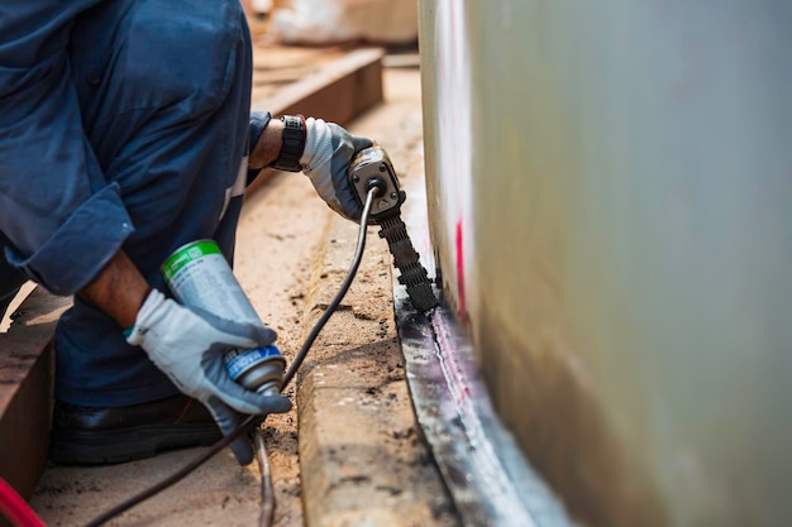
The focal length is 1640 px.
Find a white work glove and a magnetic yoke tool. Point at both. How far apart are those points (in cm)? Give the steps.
White work glove: at (204, 360), depth ≈ 175.8 cm
Magnetic yoke tool: at (391, 221), depth ≈ 204.8 cm
Gap across the image ≈ 25.3 cm
Depth gap = 204.8 − 175.8 = 29.0 cm
Distance = √(gap across the image² + depth gap²) = √(25.3² + 29.0²) = 38.5 cm
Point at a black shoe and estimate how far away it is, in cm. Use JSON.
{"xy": [128, 430], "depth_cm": 187.3}
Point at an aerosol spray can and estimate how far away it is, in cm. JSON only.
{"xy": [224, 302], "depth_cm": 178.6}
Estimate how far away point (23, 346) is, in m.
1.880
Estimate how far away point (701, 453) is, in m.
1.370
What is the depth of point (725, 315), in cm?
134.3
